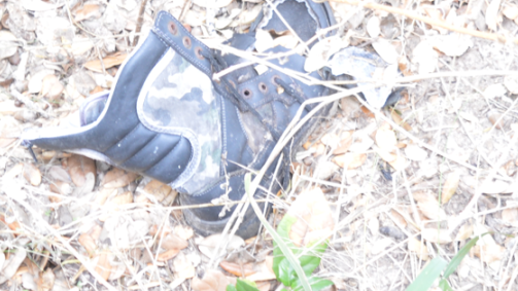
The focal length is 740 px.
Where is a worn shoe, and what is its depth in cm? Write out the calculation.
Position in the image: (207, 111)
Edge pixels: (24, 145), (334, 21)
Apparent size = sqrt((334 - 24)**2 + (145 - 21)**2) = 334 px
Real size ~ 27.7 cm
Depth = focal length * real size / apparent size = 740 * 27.7 / 334 = 61.4 cm
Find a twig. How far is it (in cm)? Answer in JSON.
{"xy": [429, 20], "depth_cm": 51.5}
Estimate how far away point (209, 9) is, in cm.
67.9
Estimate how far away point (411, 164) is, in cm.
62.9
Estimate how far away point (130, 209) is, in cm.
61.9
